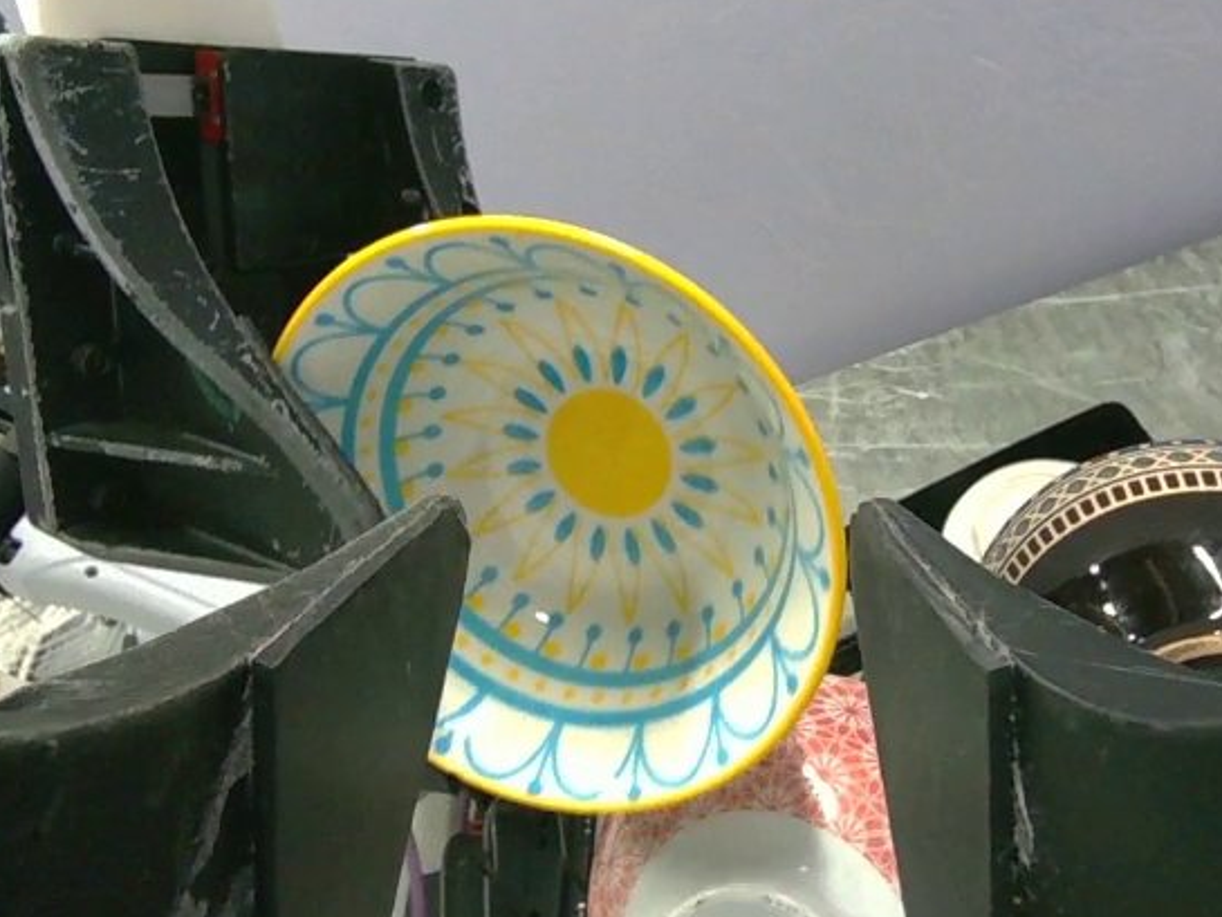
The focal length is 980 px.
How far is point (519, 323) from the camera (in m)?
0.205
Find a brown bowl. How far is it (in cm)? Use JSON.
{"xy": [1205, 545], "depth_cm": 20.3}
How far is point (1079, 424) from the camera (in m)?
0.514
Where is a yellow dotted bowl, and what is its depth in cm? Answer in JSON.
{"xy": [523, 375], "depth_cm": 21.3}
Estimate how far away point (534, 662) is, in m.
0.219
